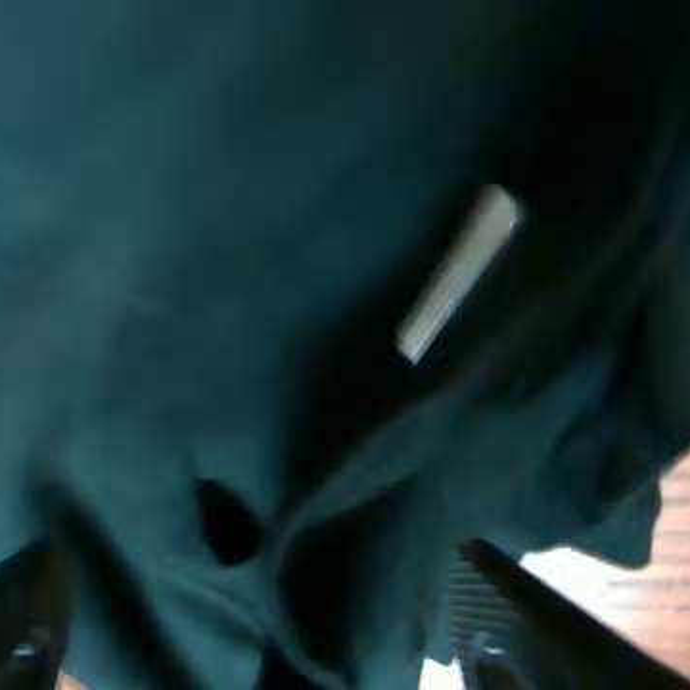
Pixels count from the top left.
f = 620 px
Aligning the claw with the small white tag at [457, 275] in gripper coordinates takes 4.5 cm to the right and 2.6 cm up.
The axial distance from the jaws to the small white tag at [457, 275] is 6.4 cm.
